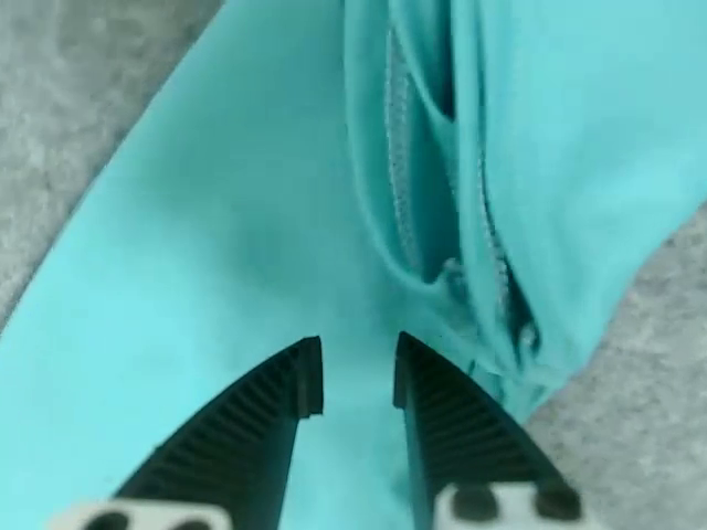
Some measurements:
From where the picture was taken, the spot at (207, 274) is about 141 mm away.
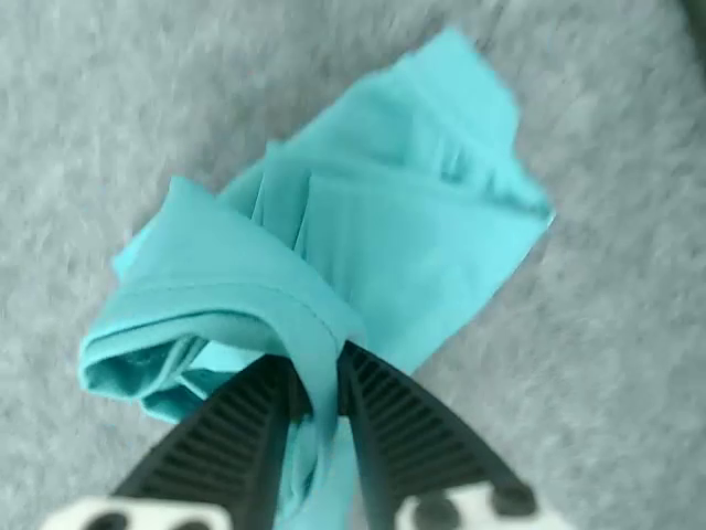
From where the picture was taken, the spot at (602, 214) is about 232 mm away.
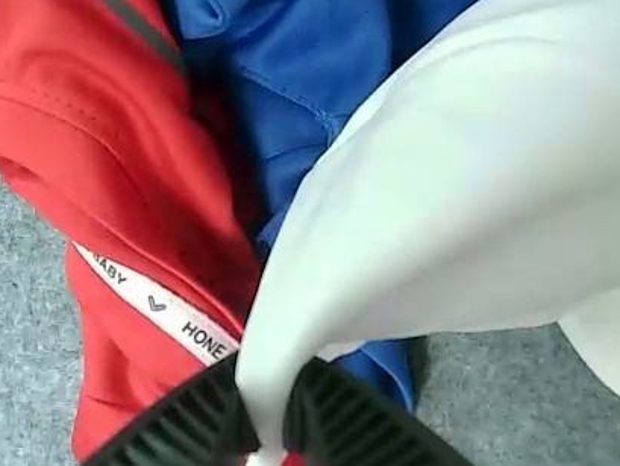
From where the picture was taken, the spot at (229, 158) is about 197 mm away.
